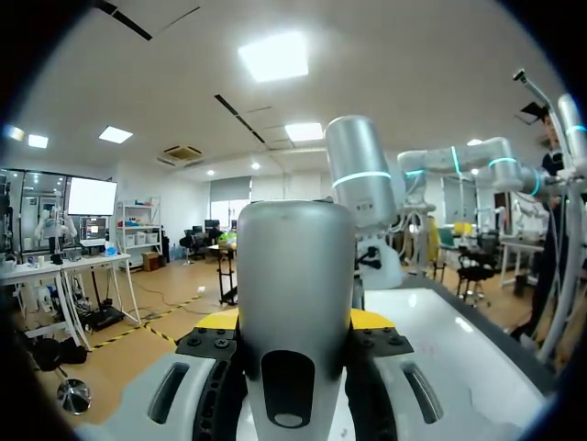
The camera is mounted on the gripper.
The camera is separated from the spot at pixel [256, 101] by 7ft.
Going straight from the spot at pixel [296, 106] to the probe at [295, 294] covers 9ft.
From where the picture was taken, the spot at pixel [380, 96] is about 6ft away.
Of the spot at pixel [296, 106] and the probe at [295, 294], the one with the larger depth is the spot at pixel [296, 106].
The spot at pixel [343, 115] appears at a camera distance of 8ft.
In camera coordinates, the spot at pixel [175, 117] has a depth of 7ft.
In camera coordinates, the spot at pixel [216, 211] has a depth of 18ft.
